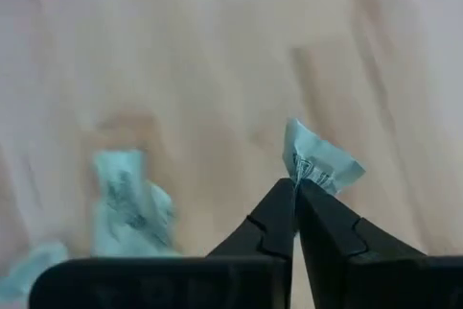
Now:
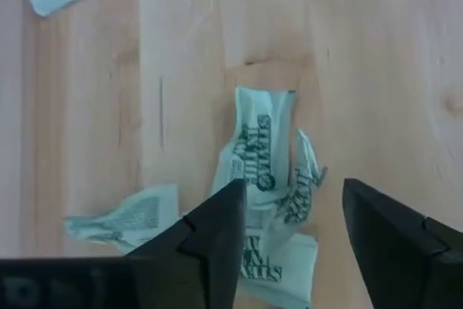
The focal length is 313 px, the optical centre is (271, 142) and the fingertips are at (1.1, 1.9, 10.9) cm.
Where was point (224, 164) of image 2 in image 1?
[101, 215]
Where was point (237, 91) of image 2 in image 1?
[96, 154]
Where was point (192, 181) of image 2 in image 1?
[74, 236]
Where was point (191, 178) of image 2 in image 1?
[73, 233]
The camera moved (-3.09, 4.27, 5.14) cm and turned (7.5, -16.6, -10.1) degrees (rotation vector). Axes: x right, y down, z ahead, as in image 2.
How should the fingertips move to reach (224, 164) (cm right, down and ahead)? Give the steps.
Match in image 1: (101, 215)
Lens distortion: small
With the camera's turn undone = (101, 215) rotated by (-7.5, 16.6, 10.1) degrees = (189, 228)
Parallax in y = 228 − 164 = 64 px
Pixels from centre = 228 − 142 = 86 px
Depth = (focal length × move down − pixels from centre × move ahead) / parallax = (313 × 4.27 − 86 × 5.14) / 64 = (1336.51 − 442.04) / 64 = 894.47 / 64 = 14.0 cm
Right of the camera = (x − centre x) × depth / focal length = (224 − 271) × 14.0 / 313 = -2.1 cm
Down from the camera = (y − centre y) × depth / focal length = (164 − 142) × 14.0 / 313 = 1.0 cm
From the fingertips = (right, down, depth) − fingertips = (-2.1, 1.0, 14.0) − (1.1, 1.9, 10.9) = (-3.2, -0.9, 3.1) cm
Between the fingers? no
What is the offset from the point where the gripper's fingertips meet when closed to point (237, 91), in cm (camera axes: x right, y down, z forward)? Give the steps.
Match in image 1: (96, 154)
Lens distortion: small
With the camera's turn undone = (96, 154) rotated by (-7.5, 16.6, 10.1) degrees = (197, 172)
Parallax in y = 172 − 91 = 81 px
Pixels from centre = 172 − 142 = 30 px
Depth = (focal length × move down − pixels from centre × move ahead) / parallax = (313 × 4.27 − 30 × 5.14) / 81 = (1336.51 − 154.2) / 81 = 1182.31 / 81 = 14.6 cm
Right of the camera = (x − centre x) × depth / focal length = (237 − 271) × 14.6 / 313 = -1.6 cm
Down from the camera = (y − centre y) × depth / focal length = (91 − 142) × 14.6 / 313 = -2.4 cm
From the fingertips = (right, down, depth) − fingertips = (-1.6, -2.4, 14.6) − (1.1, 1.9, 10.9) = (-2.7, -4.3, 3.7) cm
Between the fingers? no
